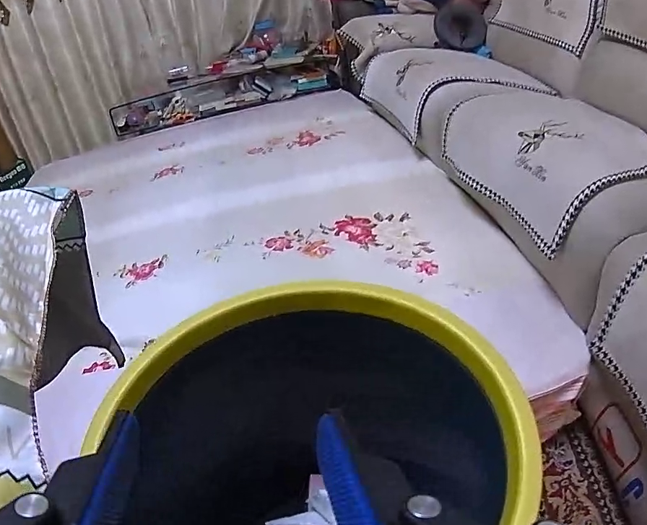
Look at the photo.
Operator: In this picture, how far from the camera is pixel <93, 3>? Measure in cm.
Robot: 206.0
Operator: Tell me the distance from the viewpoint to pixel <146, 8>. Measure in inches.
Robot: 87.2
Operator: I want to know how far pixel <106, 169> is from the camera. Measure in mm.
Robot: 1902
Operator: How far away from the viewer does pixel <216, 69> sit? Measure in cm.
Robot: 232.2
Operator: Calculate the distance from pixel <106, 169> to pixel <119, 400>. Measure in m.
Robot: 1.981
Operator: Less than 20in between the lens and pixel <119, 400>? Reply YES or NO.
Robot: YES.
